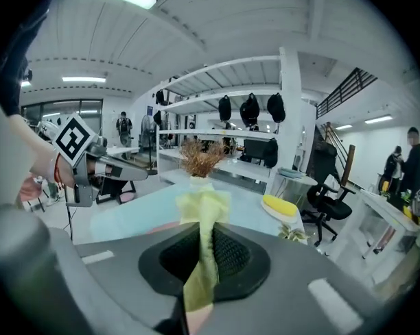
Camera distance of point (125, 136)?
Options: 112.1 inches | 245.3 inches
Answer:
112.1 inches
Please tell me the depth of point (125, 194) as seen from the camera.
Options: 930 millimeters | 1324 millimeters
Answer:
1324 millimeters
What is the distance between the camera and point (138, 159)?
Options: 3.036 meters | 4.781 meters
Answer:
3.036 meters
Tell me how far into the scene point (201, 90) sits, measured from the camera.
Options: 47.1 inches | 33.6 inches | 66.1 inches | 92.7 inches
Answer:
66.1 inches
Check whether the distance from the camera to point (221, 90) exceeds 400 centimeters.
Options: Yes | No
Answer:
No
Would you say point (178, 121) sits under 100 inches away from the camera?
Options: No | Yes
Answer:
No
